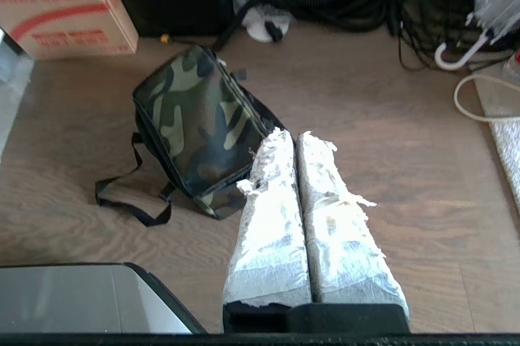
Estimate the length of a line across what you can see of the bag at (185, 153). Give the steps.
Physical span ~ 36.5 cm
Endpoints: (148, 226), (228, 72)
Span in the image = sqrt((228 - 148)**2 + (226 - 72)**2) = 174 px
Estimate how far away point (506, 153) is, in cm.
75.0
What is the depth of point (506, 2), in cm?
68.1
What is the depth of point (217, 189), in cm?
59.0
